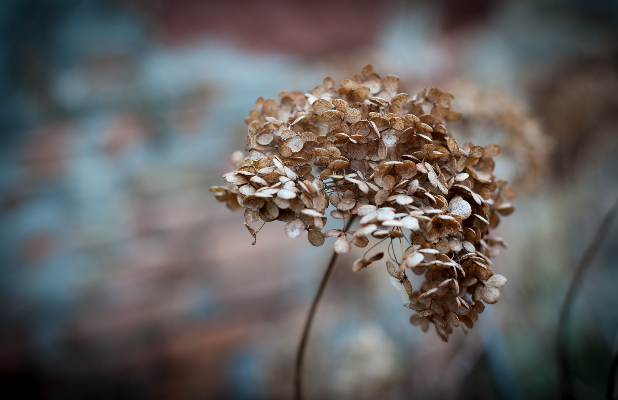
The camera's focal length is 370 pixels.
Operator: How far off is the dried plant debris @ x=379, y=188 from whoever took this picture in metres? Format: JSON
Robot: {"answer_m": 0.177}
Operator: What is the depth value of the spot at x=453, y=304 in metres? Format: JSON
Robot: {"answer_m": 0.169}
Operator: Estimate the real-world distance between the dried plant debris @ x=379, y=188 and the spot at x=271, y=178. Use metres. Format: JSON
Robot: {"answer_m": 0.052}
Operator: depth of the spot at x=452, y=189
Use metres. Format: JSON
Robot: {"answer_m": 0.184}
Operator: Need depth of the spot at x=271, y=178 from the camera. Use metres. Format: JSON
Robot: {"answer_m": 0.177}
Operator: Depth reading at the spot at x=349, y=149 in metres? Format: JSON
Robot: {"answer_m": 0.182}
